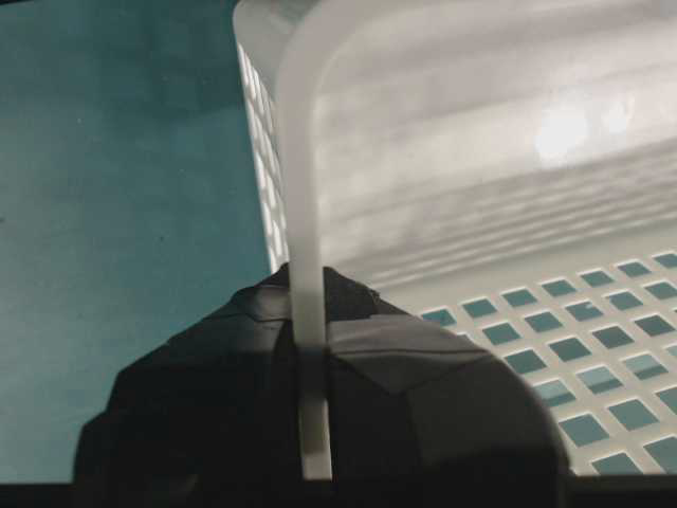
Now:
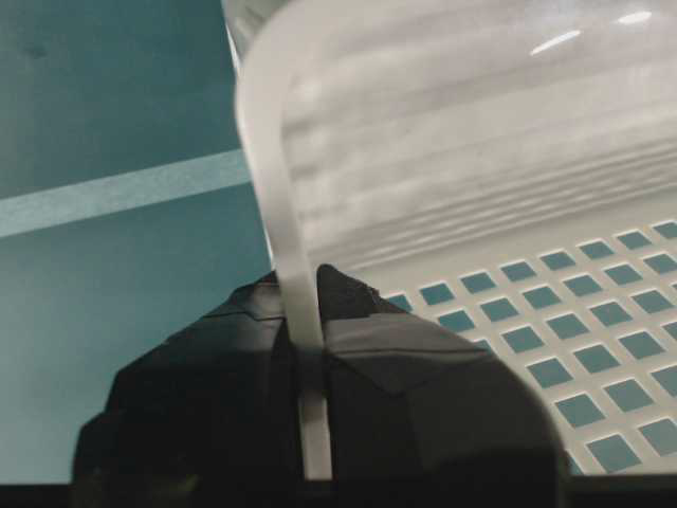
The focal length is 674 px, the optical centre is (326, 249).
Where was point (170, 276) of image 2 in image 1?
out of view
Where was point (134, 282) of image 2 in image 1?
out of view
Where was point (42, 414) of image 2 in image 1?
out of view
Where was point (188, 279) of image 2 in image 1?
out of view
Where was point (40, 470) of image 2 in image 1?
out of view
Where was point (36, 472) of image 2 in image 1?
out of view
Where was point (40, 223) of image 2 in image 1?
out of view
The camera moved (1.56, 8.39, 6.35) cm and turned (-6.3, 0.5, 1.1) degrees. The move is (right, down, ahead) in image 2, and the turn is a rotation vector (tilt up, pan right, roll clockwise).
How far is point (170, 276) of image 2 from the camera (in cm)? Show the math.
Match in image 1: out of view, so can't triangulate
Depth by eye ≈ 23.2 cm
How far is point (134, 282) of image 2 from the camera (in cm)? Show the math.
Match in image 1: out of view, so can't triangulate
Depth by eye ≈ 22.8 cm
